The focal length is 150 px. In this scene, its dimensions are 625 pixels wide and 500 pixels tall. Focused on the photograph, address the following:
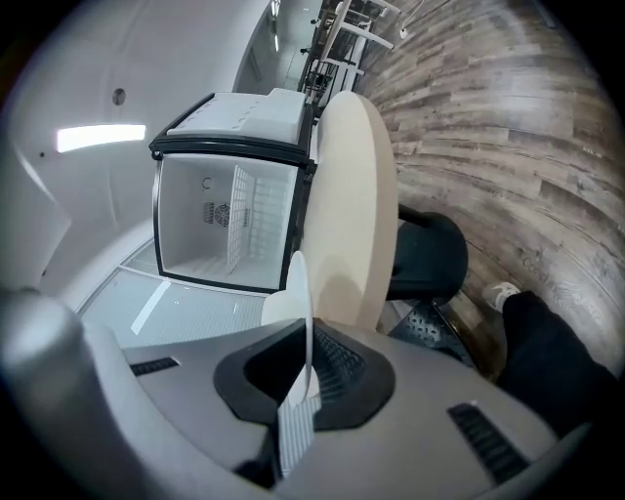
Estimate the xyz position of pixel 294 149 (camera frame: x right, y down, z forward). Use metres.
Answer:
(-0.046, -0.249, 0.325)

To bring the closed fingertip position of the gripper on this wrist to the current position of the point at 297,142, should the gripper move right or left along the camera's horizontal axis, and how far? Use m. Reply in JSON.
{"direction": "left", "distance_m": 0.032}

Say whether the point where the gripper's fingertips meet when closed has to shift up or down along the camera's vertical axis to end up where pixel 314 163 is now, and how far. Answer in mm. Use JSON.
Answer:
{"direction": "up", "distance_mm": 277}

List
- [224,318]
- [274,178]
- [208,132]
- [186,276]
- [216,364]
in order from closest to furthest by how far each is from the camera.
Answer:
1. [216,364]
2. [208,132]
3. [186,276]
4. [274,178]
5. [224,318]

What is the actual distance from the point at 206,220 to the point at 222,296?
693mm

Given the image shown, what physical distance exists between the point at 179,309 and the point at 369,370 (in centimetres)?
124.9

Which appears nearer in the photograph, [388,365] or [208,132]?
[388,365]

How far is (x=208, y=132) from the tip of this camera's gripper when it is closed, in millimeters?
474

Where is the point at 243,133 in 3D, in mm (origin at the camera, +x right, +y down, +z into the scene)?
(-172, -290, 291)

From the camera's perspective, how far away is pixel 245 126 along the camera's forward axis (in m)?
0.28

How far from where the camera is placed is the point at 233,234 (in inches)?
18.38

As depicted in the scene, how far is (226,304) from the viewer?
0.96 m

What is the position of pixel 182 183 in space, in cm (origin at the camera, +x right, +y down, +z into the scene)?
(-45.5, -23.4, 38.9)

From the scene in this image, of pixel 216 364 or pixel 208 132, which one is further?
pixel 208 132

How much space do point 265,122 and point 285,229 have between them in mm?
292

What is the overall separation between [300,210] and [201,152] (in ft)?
1.10

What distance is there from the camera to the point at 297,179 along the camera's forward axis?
38.0cm

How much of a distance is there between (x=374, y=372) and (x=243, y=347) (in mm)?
61

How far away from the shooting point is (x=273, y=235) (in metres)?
0.63

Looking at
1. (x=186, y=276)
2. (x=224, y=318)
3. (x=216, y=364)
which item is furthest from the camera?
(x=224, y=318)

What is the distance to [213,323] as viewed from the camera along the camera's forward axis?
2.641ft

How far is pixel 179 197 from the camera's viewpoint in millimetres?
399

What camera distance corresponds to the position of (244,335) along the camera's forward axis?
0.07m

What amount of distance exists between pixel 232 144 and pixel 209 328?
100.8 centimetres

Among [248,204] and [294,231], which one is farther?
[248,204]

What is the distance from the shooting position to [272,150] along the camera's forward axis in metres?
0.33

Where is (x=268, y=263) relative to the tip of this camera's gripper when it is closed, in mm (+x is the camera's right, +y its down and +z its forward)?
(-185, 2, 509)
